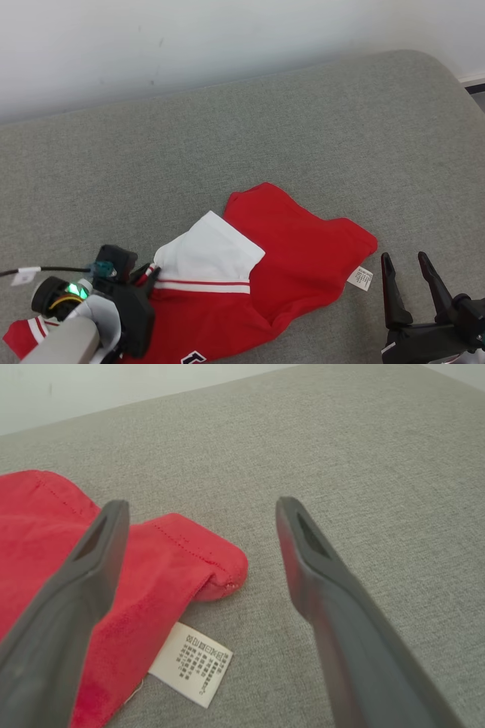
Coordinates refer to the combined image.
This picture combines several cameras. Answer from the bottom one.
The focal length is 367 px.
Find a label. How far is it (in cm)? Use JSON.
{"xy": [191, 661], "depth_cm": 17.1}
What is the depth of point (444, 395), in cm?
35.1
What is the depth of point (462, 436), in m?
0.28
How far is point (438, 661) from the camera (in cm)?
15.7
